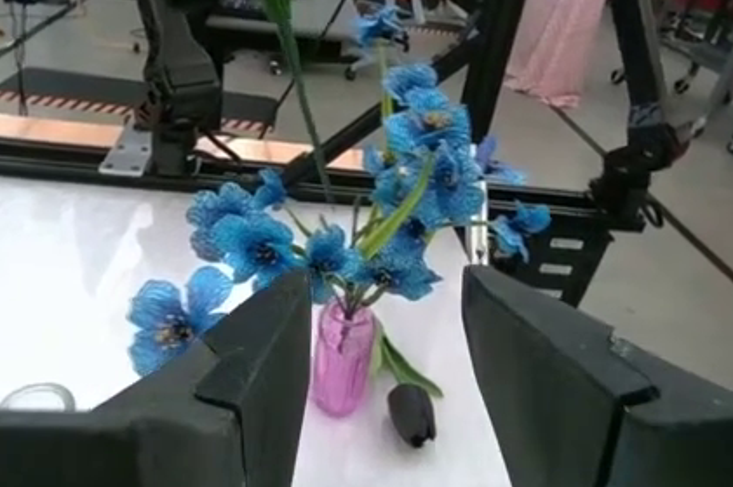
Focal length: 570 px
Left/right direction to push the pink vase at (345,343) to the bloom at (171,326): left.
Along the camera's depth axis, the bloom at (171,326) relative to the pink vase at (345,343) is closer.
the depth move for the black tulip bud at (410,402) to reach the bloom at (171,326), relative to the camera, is closer
